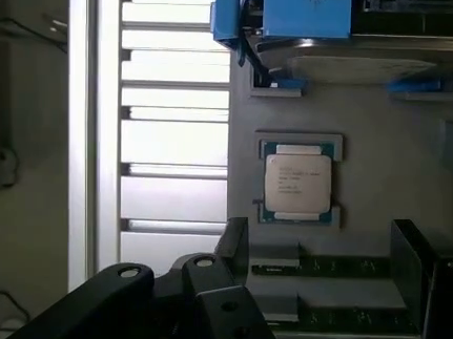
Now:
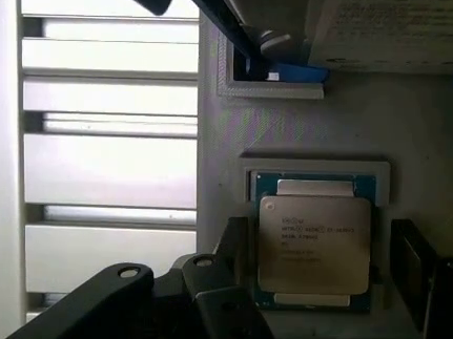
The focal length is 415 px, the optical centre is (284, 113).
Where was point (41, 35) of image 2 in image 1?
[131, 59]
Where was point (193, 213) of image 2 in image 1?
[225, 168]
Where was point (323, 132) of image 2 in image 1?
[303, 118]
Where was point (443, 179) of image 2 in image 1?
[375, 146]
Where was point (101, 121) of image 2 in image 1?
[169, 112]
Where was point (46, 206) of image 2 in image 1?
[133, 165]
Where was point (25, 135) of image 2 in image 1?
[122, 121]
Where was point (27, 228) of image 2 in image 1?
[122, 178]
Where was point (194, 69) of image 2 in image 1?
[227, 81]
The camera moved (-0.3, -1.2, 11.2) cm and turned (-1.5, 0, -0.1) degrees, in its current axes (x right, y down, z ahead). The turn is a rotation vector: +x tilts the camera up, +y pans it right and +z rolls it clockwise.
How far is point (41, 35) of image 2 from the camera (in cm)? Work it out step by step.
Same point in image 1: (131, 59)
Lens distortion: small
Without the rotation = (131, 59) rotated by (1.5, 0, 0.1) degrees = (131, 48)
Disparity in x = 131 - 41 = 90 px
Pixels from centre = 131 - 284 = -153 px
Depth = (focal length × move right - pixels from centre × move ahead) / disparity = (415 × (-0.3) - (-153) × 11.2) / 90 = (-124.5 - (-1713.6)) / 90 = 1589.1 / 90 = 17.7 cm
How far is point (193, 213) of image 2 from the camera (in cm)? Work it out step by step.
Same point in image 1: (225, 168)
Lens distortion: small
Without the rotation = (225, 168) rotated by (1.5, 0, 0.1) degrees = (225, 157)
Disparity in y = 157 - 213 = -56 px
Pixels from centre = 157 - 113 = 44 px
Depth = (focal length × move down - pixels from centre × move ahead) / disparity = (415 × (-1.2) - 44 × 11.2) / (-56) = (-498 - 492.8) / (-56) = -990.8 / (-56) = 17.7 cm
